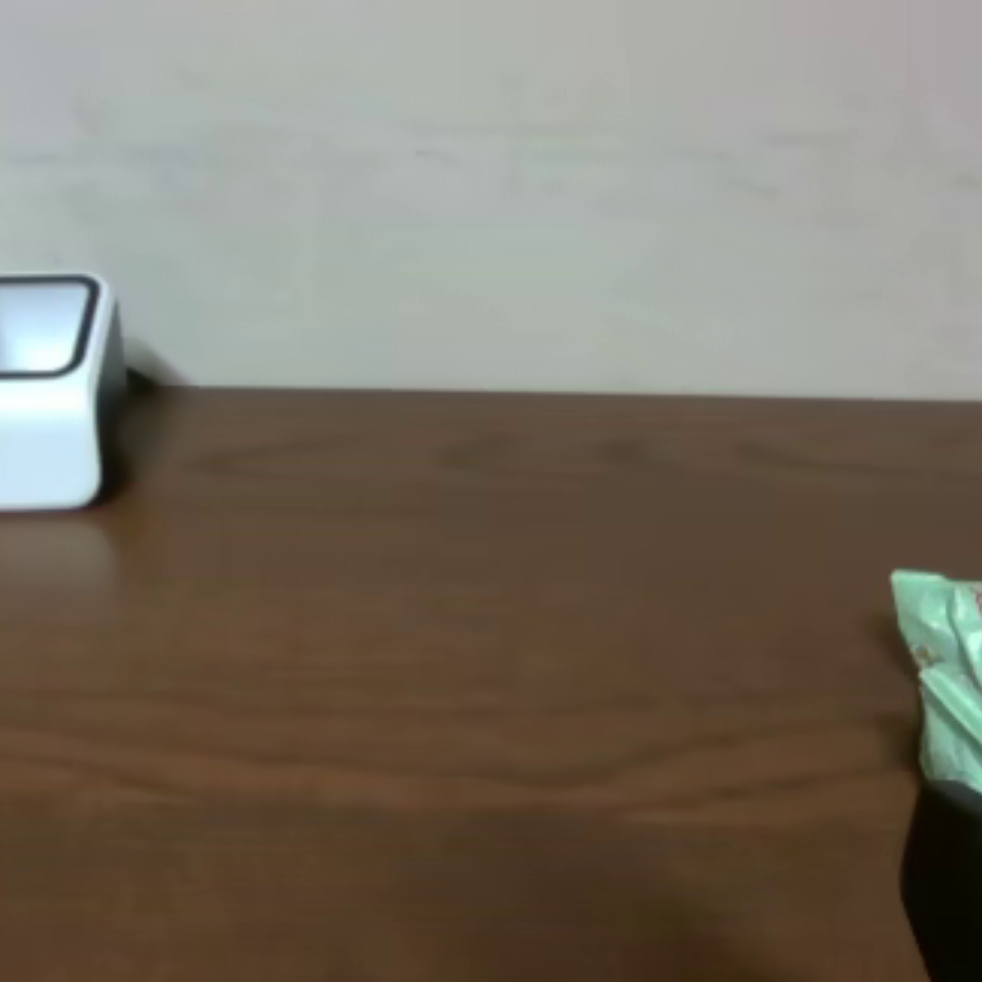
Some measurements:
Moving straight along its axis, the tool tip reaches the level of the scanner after 36.7 cm.
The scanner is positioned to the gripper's left.
